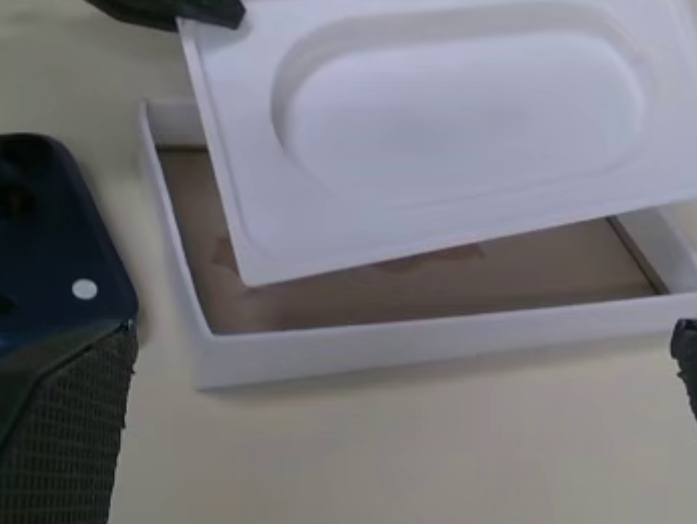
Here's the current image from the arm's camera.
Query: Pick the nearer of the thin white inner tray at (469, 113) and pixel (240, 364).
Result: pixel (240, 364)
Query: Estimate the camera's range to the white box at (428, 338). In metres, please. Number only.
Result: 0.206
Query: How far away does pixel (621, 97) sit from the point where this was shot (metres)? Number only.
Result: 0.237
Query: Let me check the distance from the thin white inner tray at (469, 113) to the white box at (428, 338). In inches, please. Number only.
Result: 2.6
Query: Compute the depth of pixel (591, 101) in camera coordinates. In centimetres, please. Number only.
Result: 23.4
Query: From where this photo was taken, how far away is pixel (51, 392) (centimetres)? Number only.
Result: 7.3
